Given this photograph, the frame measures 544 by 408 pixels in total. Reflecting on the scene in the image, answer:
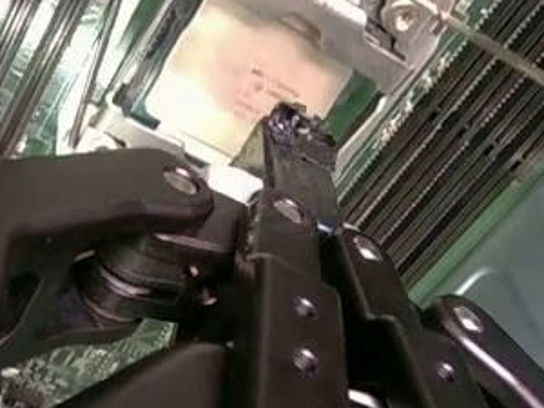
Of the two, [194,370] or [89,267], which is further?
[89,267]

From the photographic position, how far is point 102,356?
23.7cm

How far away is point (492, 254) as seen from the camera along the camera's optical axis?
8.62 inches

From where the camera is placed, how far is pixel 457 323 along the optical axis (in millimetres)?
120

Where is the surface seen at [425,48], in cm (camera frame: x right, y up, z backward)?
(3.9, 4.0, -18.5)

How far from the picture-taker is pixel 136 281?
107mm

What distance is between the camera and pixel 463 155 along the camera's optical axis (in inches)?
8.06

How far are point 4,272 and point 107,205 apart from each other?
2.4 centimetres

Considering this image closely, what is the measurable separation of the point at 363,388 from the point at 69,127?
0.387 ft

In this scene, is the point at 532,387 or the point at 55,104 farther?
the point at 55,104

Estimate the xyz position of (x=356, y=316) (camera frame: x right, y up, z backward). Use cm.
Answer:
(1.3, -1.7, -10.9)

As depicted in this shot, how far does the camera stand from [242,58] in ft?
0.58

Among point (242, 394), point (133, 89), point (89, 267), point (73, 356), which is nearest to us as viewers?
point (242, 394)

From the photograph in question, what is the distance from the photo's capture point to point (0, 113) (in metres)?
0.18

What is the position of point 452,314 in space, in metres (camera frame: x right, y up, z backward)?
(0.030, -0.019, -0.123)

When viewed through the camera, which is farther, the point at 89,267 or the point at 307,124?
the point at 307,124

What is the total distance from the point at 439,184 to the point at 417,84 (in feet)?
0.11

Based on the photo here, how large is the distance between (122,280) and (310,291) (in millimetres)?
28

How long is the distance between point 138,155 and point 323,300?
0.04 metres

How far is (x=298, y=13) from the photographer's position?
0.16 m

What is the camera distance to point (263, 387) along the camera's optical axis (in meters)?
0.08

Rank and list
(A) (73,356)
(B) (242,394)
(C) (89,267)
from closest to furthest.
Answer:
(B) (242,394), (C) (89,267), (A) (73,356)

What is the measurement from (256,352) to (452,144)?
135 mm
